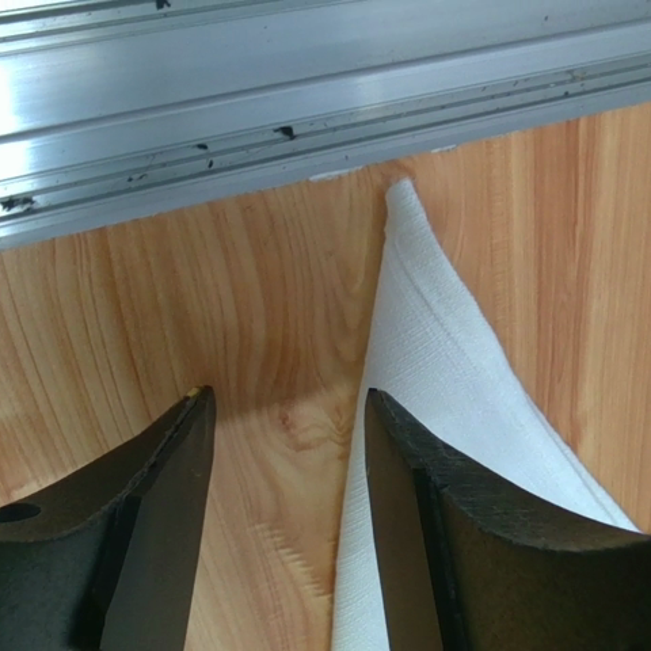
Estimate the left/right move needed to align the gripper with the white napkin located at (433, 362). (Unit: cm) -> 4.1 right
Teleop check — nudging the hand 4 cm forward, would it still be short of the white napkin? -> no
